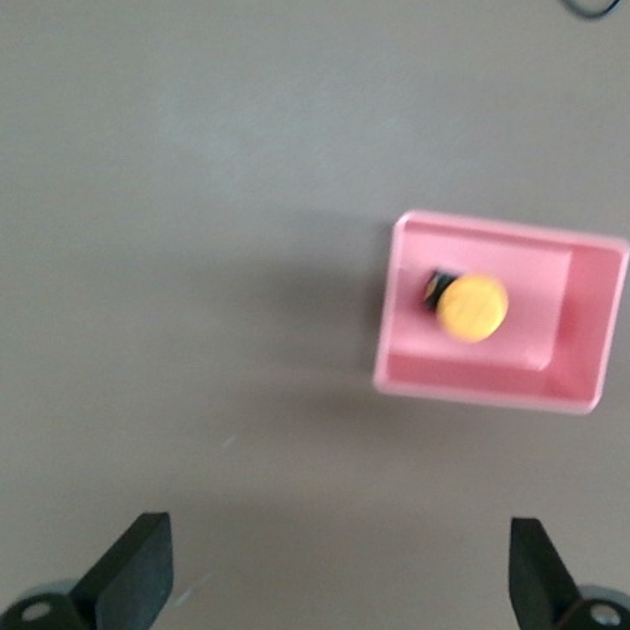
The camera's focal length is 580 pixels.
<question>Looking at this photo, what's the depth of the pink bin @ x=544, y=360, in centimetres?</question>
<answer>about 43.2 centimetres</answer>
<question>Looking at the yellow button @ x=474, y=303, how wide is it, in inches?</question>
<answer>about 1.5 inches</answer>
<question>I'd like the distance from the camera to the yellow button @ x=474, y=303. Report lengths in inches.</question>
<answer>about 13.3 inches</answer>
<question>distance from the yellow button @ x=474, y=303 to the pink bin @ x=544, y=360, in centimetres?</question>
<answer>about 12.3 centimetres</answer>
